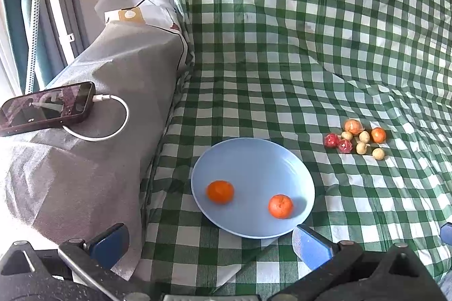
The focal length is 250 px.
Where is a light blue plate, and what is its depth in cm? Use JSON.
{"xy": [253, 160], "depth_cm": 43.0}
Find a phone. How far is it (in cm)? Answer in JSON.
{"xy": [44, 109], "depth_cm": 26.0}
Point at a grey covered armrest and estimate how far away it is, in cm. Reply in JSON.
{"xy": [101, 149], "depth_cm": 27.2}
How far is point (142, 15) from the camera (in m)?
0.542
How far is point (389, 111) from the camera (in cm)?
54.9
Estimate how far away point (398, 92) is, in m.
0.594
